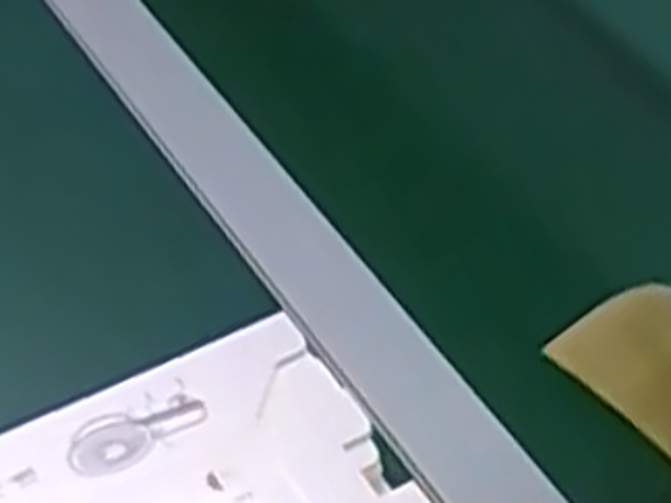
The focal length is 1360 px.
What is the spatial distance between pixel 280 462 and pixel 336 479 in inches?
0.82

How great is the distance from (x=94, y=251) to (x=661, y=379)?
93.3 cm

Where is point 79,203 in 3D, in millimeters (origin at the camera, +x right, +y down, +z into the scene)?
(-240, -44, 1315)

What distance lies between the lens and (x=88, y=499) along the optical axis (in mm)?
478

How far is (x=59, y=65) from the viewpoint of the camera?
1.193 m

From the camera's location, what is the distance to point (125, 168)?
128.2 centimetres

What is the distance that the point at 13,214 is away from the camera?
1278 millimetres

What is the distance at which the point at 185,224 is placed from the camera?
4.578 ft

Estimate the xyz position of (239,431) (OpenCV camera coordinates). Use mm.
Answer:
(-35, 65, 493)

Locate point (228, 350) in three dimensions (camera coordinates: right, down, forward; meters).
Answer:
(-0.040, 0.038, 0.520)

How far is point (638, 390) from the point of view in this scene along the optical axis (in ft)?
1.592

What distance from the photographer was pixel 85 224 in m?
1.325

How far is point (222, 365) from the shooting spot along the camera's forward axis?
0.514m

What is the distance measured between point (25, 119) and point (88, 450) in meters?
0.760

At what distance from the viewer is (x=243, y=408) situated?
1.638 ft

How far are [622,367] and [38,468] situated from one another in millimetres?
210

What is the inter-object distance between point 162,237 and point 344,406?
907 mm
